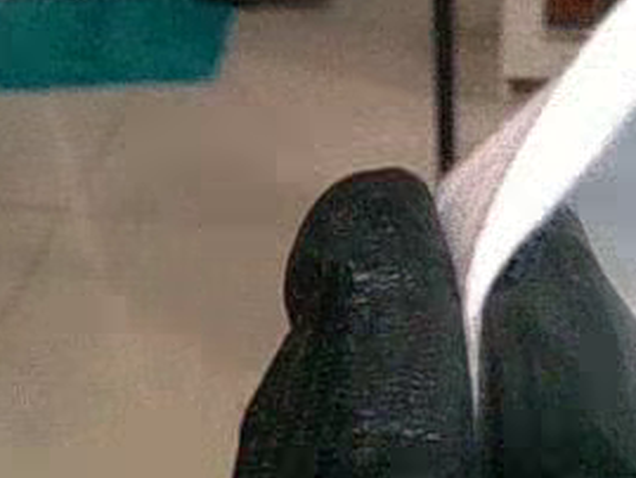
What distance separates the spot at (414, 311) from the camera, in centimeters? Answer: roughly 6.7 centimeters
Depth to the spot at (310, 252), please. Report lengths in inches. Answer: roughly 3.1 inches
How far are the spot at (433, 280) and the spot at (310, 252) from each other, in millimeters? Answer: roughly 12 millimeters
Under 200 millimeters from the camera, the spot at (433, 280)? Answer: yes
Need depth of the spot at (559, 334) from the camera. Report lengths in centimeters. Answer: roughly 6.5 centimeters
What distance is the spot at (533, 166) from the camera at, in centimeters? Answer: roughly 7.3 centimeters
